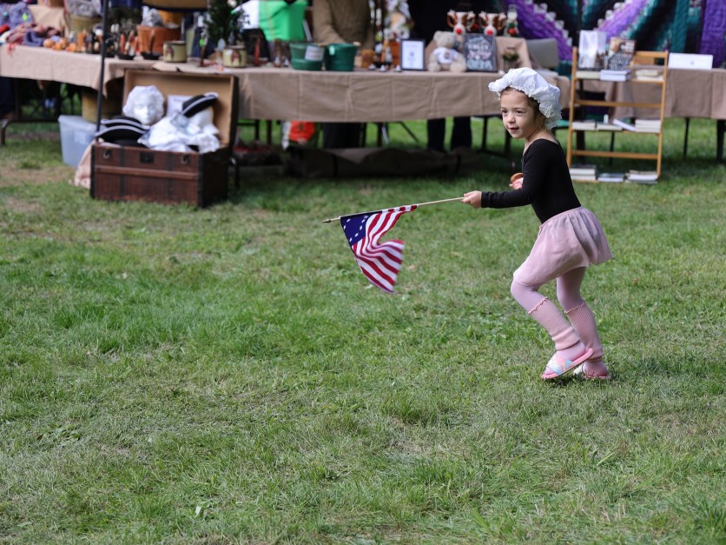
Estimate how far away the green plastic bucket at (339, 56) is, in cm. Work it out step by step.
Edge pixels: (324, 54), (357, 54)
Real size ≈ 29.1 cm
Size in the image = 357 − 324 = 33 px
Focal length ≈ 1970 px
Distance = focal length × real size / size in the image = 1970 × 29.1 / 33 = 1737.2 cm
